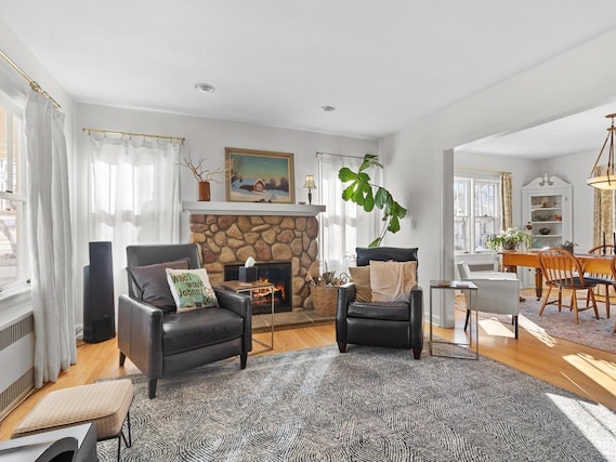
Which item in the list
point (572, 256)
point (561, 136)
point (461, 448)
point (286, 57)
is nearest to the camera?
point (461, 448)

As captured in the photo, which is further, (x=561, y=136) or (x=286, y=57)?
(x=561, y=136)

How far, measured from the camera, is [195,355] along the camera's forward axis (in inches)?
104

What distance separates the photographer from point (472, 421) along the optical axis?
2081mm

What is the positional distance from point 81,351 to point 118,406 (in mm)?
2315

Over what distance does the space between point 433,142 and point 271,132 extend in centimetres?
209

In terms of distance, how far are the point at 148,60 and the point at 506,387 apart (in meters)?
3.72

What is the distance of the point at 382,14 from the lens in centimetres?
237

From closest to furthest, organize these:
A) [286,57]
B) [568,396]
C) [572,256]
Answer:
[568,396] < [286,57] < [572,256]

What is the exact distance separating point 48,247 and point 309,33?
2520 millimetres

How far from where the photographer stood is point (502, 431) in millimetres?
1974

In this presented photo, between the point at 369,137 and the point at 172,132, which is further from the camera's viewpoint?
the point at 369,137

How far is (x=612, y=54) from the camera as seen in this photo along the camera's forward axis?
2.50 m

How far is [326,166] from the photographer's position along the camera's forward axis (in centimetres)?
516

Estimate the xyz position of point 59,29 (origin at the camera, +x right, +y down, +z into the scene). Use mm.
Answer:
(-1745, -1415, 2623)

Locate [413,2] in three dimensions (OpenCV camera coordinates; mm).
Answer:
(659, -1428, 2242)

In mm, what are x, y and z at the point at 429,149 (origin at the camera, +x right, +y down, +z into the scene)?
(1505, -1005, 4430)

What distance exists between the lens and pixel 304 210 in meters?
4.73

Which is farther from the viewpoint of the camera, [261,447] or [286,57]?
[286,57]

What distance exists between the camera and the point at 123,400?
168cm

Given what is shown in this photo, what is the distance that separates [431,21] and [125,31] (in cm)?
213

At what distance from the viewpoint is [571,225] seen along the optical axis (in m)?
6.50

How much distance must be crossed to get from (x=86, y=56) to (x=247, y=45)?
4.39 ft
